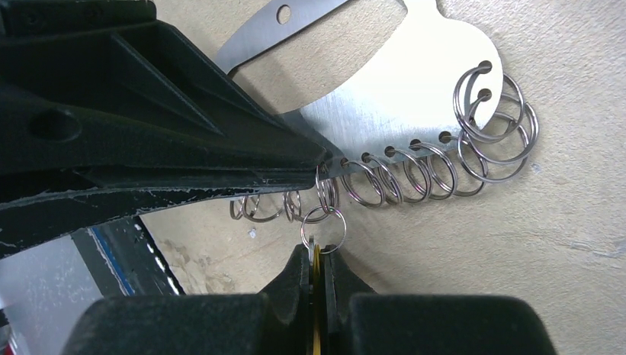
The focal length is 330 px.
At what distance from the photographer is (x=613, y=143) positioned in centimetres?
9.3

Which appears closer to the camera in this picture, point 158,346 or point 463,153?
point 158,346

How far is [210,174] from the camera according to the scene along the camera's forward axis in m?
0.108

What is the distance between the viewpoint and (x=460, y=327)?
3.2cm

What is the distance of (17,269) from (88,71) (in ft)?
1.655

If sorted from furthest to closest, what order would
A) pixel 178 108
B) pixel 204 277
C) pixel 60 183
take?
1. pixel 204 277
2. pixel 178 108
3. pixel 60 183

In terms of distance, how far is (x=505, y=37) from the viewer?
0.103 m

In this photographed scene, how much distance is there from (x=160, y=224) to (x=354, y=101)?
0.180m

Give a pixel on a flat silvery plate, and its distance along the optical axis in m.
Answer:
[405, 88], 0.122 m

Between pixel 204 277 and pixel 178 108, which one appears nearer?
pixel 178 108

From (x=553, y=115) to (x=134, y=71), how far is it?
134 millimetres

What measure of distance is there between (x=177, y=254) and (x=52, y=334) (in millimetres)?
330

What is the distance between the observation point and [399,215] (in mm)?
135

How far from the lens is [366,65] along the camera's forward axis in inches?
5.14

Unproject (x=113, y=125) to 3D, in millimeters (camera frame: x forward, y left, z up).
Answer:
(86, 51, 13)

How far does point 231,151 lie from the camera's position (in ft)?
0.344

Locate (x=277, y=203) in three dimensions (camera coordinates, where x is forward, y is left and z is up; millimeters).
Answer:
(173, 19, -14)

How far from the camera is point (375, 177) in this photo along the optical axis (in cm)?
13.6
